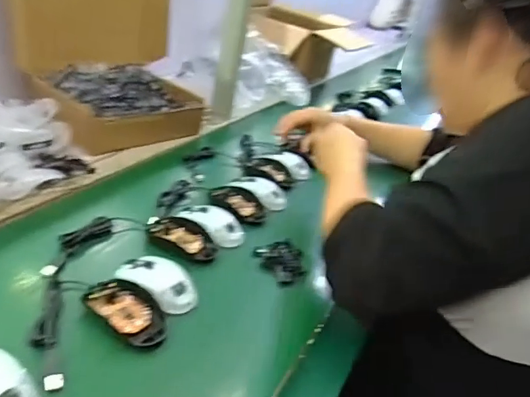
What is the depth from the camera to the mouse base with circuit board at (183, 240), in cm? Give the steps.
Edge pixels: (149, 225), (217, 253)
True span across the line of sight ≈ 10.2 cm
Apparent span = √((217 − 149)² + (253 − 225)²) = 74 px
Focal length ≈ 460 px
Depth = focal length × true span ÷ apparent span = 460 × 10.2 ÷ 74 = 63.4 cm
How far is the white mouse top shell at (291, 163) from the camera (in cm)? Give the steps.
Edge pixels: (282, 151), (308, 178)
True span across the line of sight ≈ 7.2 cm
Apparent span = √((308 − 282)² + (178 − 151)²) = 37 px
Depth = focal length × true span ÷ apparent span = 460 × 7.2 ÷ 37 = 89.5 cm
